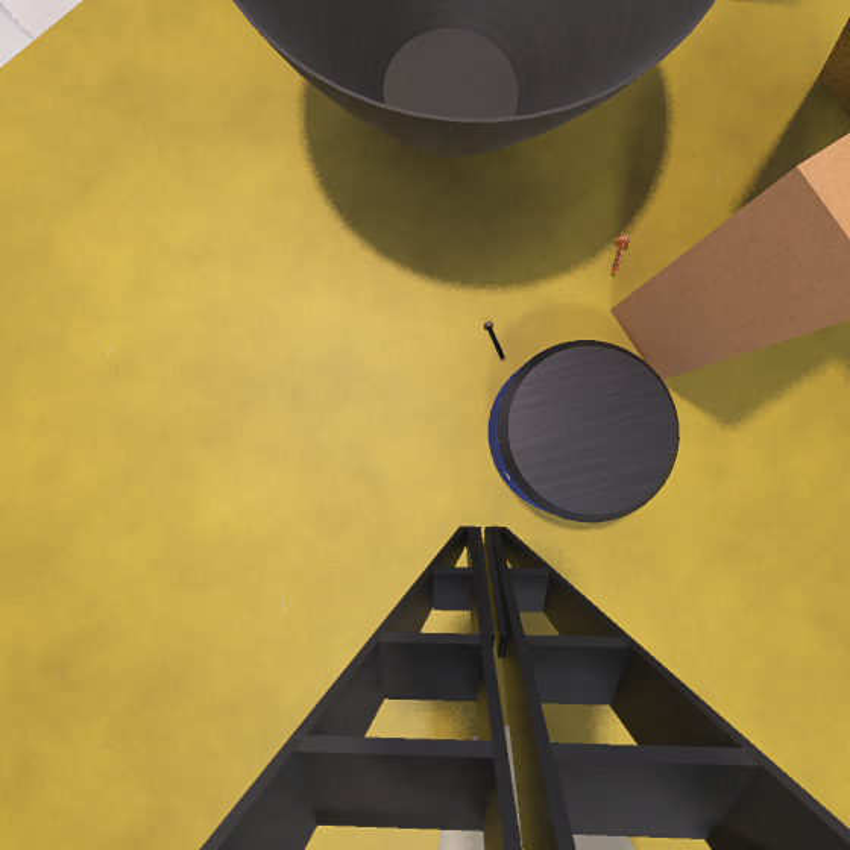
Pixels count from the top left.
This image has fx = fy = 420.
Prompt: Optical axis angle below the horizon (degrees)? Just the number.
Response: 85

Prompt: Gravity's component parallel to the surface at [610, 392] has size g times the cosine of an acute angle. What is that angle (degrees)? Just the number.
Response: 90

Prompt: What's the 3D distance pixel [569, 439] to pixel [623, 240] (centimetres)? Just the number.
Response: 12.0

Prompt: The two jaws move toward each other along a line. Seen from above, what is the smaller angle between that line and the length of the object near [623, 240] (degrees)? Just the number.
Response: 74

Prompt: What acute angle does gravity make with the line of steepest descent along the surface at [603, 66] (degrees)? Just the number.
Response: 33

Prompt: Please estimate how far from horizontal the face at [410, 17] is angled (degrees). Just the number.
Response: 53

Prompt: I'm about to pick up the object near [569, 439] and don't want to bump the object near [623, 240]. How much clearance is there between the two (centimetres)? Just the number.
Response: 5.0

